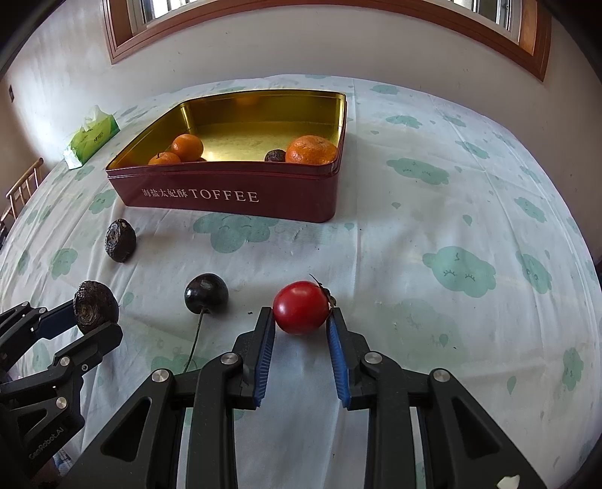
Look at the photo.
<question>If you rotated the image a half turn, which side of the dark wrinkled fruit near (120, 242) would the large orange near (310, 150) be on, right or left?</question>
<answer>left</answer>
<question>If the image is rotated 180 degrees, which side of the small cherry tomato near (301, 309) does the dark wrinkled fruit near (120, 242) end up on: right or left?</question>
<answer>right</answer>
